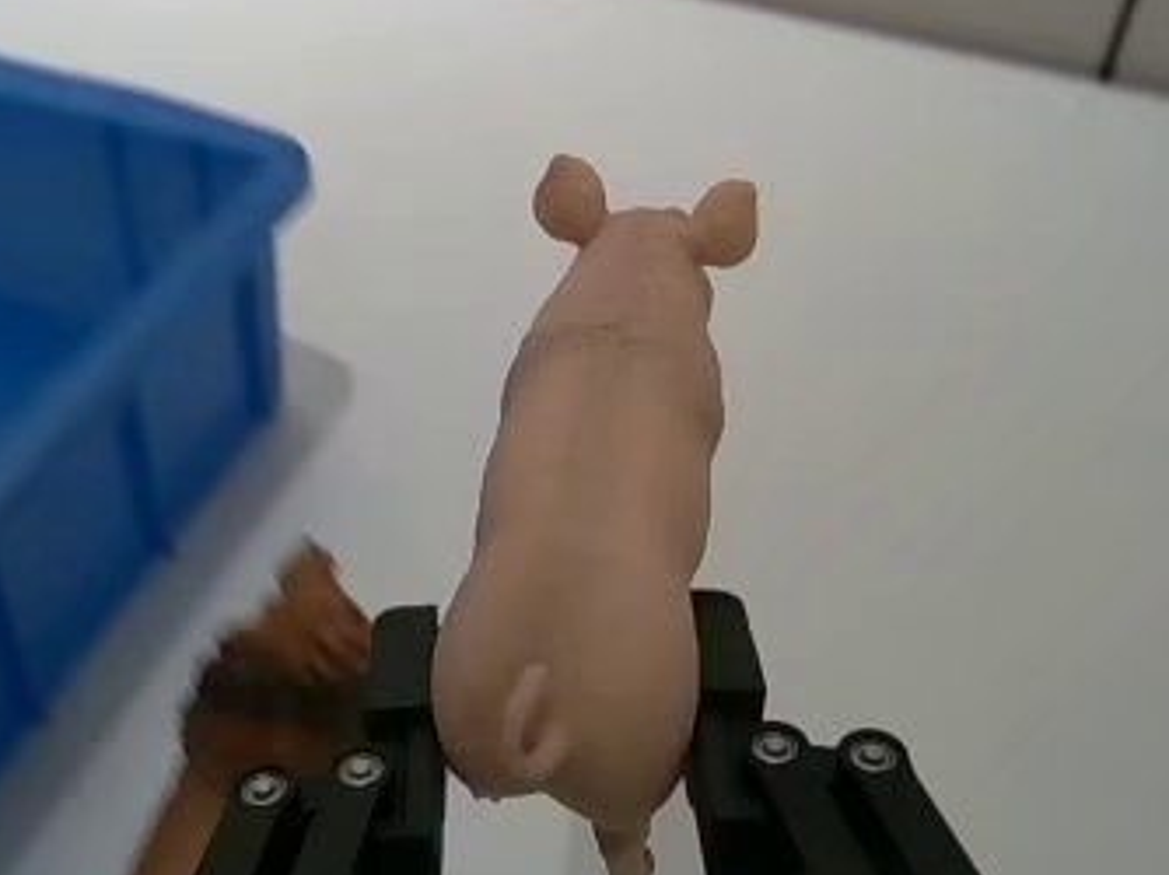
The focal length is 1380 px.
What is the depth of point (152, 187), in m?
0.333
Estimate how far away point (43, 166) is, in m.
0.341
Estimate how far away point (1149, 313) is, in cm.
39.3
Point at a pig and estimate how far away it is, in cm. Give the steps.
Position in the image: (568, 635)
Endpoints: (481, 509), (706, 542)
Size in the image = √((706 - 481)² + (542 - 509)²) = 227 px
True size ≈ 2.7 cm
Depth = focal length · true size / size in the image = 1380 · 2.7 / 227 = 16.4 cm
